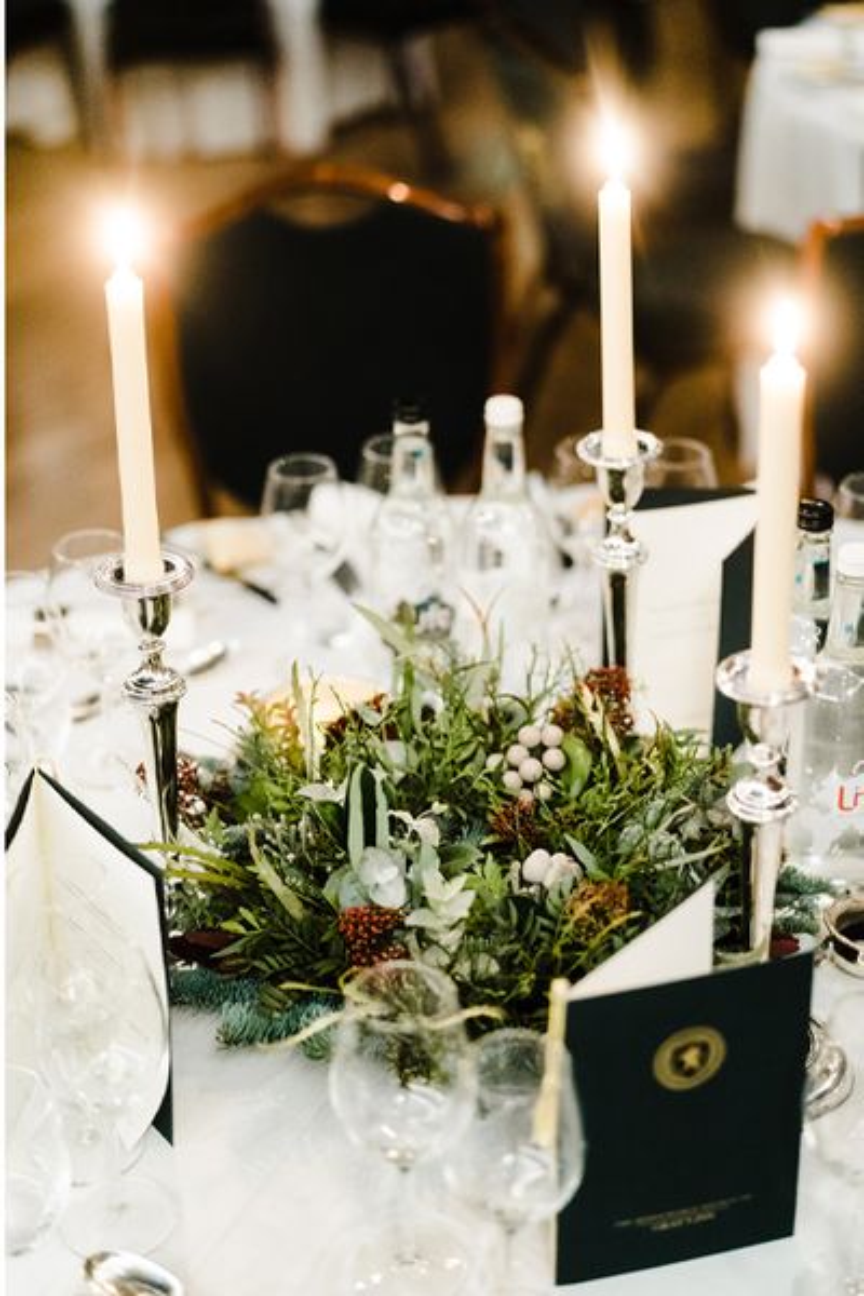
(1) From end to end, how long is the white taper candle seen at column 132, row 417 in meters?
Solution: The length of the white taper candle seen at column 132, row 417 is about 0.23 m.
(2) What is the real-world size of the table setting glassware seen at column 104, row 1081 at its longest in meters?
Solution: The length of the table setting glassware seen at column 104, row 1081 is about 0.20 m.
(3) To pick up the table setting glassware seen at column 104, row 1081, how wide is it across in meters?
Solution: The table setting glassware seen at column 104, row 1081 measures 0.07 m across.
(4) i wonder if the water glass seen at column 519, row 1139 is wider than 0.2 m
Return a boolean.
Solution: False
